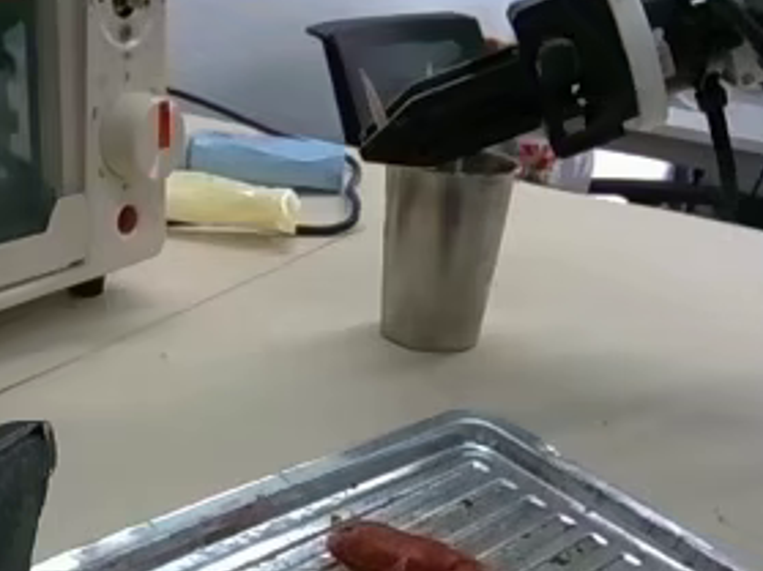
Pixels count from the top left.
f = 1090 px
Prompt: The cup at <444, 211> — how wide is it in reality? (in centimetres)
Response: About 5.1 cm across.

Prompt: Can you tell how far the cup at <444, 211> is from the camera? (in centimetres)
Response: Depth: 47.5 cm.

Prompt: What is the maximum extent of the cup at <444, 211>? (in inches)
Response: That's around 3.4 in.

